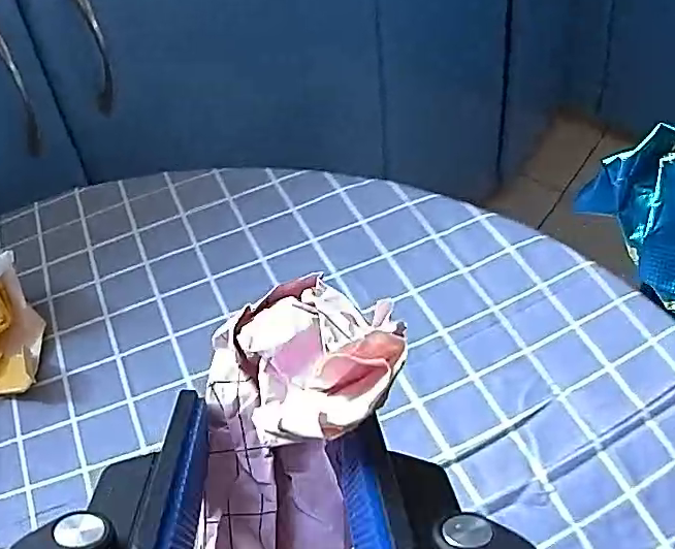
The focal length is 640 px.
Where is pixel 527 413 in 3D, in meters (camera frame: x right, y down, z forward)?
(0.078, 0.056, 0.246)

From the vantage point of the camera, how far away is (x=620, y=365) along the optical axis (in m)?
0.256

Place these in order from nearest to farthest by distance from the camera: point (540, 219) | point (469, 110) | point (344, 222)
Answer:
point (344, 222)
point (469, 110)
point (540, 219)

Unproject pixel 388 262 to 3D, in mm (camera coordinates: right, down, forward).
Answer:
(25, -6, 306)

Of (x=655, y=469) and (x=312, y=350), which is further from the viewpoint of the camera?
(x=655, y=469)

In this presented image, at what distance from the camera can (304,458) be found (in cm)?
11.7

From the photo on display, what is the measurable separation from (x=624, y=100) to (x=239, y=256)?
4.053ft

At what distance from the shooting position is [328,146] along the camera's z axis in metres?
0.698

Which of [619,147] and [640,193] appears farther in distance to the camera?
[619,147]

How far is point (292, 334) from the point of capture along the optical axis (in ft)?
0.367

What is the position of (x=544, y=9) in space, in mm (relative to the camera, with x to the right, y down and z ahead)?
(384, -474, 1046)

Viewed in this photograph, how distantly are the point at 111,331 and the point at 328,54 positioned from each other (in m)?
0.433

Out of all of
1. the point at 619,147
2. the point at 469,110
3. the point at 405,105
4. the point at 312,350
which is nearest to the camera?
the point at 312,350

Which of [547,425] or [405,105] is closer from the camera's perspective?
[547,425]

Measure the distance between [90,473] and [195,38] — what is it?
0.362m

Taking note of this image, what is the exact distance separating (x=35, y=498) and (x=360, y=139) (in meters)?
0.596

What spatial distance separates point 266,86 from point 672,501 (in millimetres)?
487

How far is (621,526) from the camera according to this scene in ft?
0.686

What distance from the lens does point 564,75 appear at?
50.87 inches

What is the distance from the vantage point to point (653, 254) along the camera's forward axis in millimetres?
122

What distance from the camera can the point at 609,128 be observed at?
1366mm

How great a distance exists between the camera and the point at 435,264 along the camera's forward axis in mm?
303

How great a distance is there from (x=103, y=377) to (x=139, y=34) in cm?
28.0
